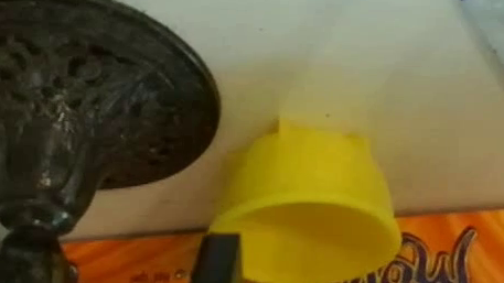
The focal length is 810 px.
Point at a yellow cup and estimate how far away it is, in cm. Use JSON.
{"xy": [338, 241], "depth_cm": 25.7}
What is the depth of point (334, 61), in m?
0.224
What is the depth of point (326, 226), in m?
0.256
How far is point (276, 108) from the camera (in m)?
0.240
